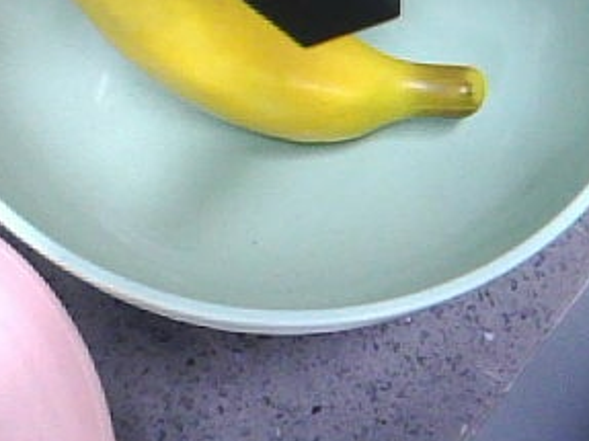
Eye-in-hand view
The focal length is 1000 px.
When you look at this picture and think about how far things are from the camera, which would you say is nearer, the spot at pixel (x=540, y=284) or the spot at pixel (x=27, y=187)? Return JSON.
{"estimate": "spot at pixel (x=27, y=187)"}
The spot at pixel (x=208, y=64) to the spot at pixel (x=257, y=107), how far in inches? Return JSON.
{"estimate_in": 0.8}
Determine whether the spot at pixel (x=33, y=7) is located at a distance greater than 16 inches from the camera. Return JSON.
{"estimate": false}
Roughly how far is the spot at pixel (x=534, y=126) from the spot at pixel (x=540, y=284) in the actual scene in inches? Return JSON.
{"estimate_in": 2.7}
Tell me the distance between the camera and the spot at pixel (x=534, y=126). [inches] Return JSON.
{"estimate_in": 10.7}
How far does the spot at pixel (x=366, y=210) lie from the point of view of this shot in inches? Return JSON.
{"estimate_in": 11.6}
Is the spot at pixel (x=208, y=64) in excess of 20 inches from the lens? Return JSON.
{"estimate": false}
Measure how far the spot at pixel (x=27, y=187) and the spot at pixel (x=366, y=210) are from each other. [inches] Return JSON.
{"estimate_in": 3.8}
